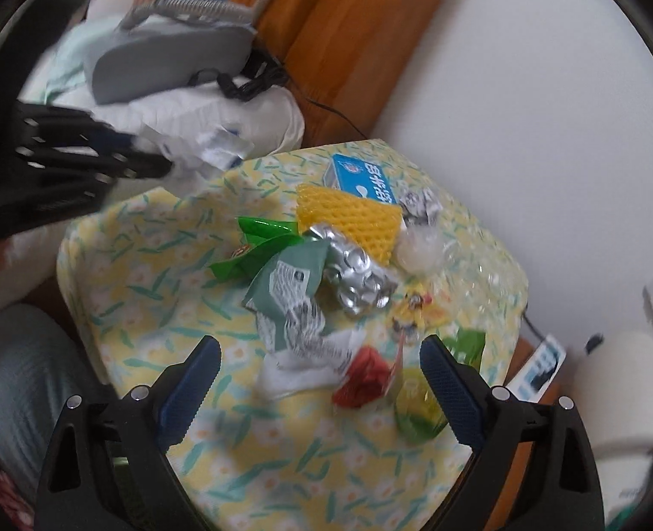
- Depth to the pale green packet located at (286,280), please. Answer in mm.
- Maybe 143 millimeters.
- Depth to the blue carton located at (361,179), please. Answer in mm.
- Maybe 266 millimeters.
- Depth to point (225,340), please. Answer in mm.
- Maybe 170 millimeters.
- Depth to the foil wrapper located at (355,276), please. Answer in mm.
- Maybe 186 millimeters.
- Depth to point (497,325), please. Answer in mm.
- Maybe 277 millimeters.
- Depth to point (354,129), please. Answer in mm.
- Maybe 426 millimeters.
